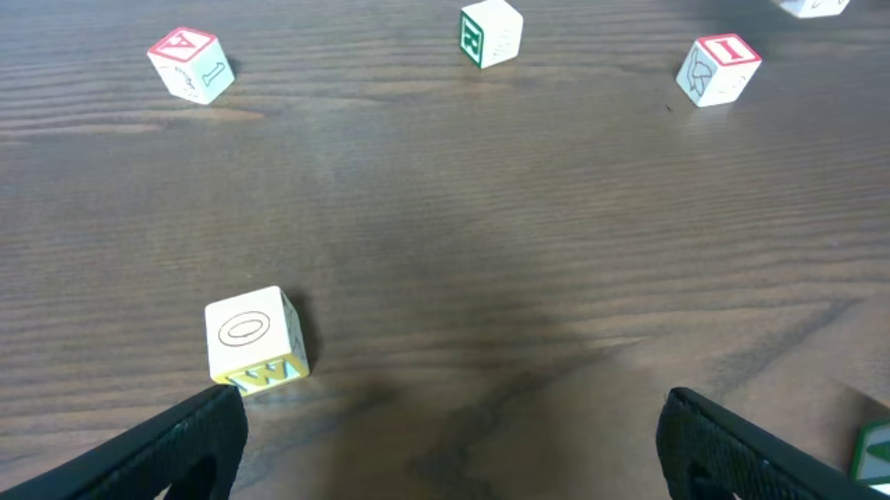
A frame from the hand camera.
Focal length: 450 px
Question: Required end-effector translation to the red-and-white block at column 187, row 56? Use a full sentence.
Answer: From the current fingertip position, the red-and-white block at column 187, row 56 is reached by moving 15.3 cm to the left, 6.0 cm up and 21.4 cm forward.

